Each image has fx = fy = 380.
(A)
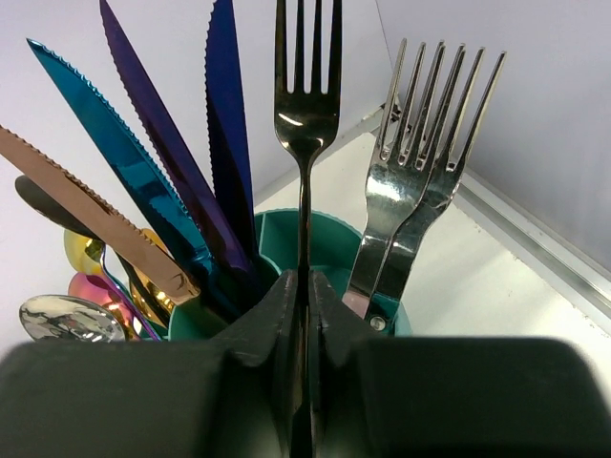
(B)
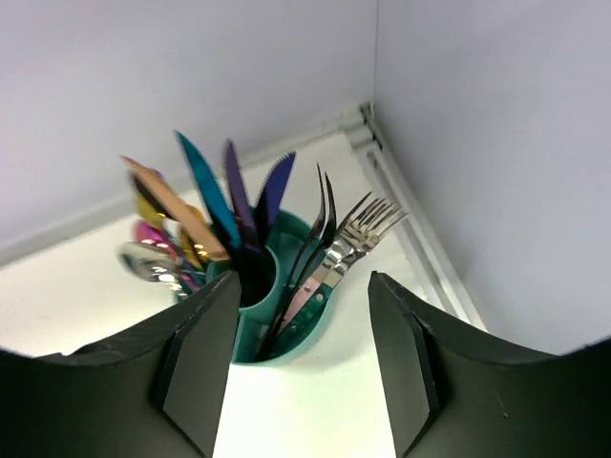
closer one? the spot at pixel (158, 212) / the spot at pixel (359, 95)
spot at pixel (158, 212)
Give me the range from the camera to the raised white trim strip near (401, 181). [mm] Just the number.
491
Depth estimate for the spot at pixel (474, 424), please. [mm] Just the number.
59
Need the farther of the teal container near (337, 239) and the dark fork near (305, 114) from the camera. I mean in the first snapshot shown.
teal container
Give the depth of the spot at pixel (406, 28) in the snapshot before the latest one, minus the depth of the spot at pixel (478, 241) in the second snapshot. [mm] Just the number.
-47
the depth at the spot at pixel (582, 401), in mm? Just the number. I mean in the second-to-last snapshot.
30
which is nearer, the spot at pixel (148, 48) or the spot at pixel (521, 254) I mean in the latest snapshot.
spot at pixel (521, 254)
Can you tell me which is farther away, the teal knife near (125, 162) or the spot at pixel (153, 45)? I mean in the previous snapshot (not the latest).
spot at pixel (153, 45)
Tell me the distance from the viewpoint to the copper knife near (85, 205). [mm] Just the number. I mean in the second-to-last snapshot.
159
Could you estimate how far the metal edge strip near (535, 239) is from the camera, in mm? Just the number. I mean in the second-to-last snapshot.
271
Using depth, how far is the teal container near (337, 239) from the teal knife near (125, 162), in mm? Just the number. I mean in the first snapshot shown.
117
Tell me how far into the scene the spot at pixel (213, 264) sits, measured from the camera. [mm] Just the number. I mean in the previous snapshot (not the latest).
178
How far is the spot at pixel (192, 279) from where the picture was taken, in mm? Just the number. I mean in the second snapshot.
351
